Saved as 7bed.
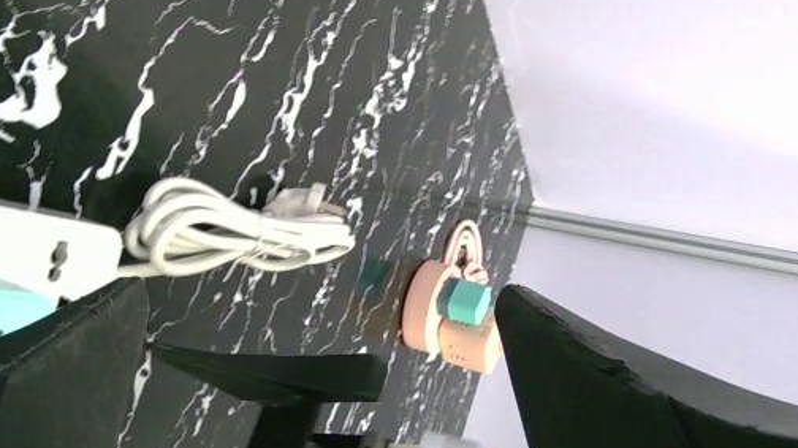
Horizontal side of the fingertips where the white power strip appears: left
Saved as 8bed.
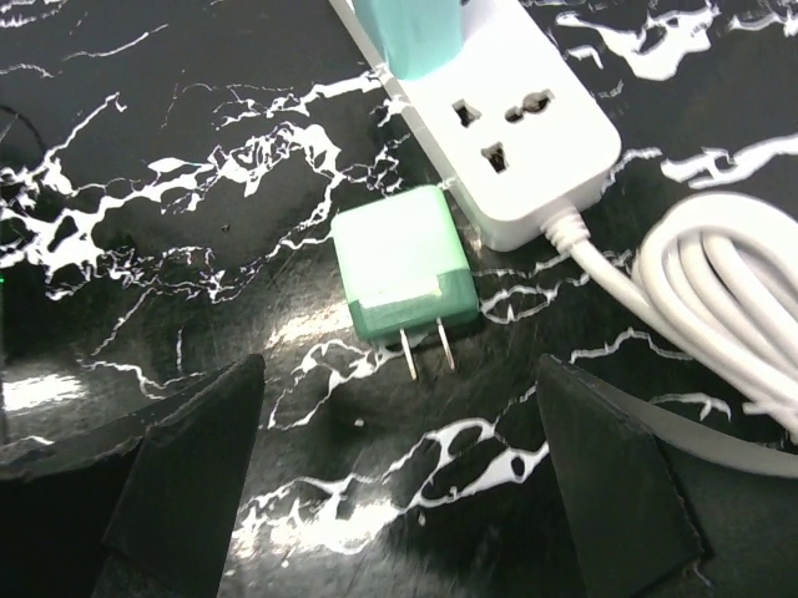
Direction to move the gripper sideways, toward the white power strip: right.
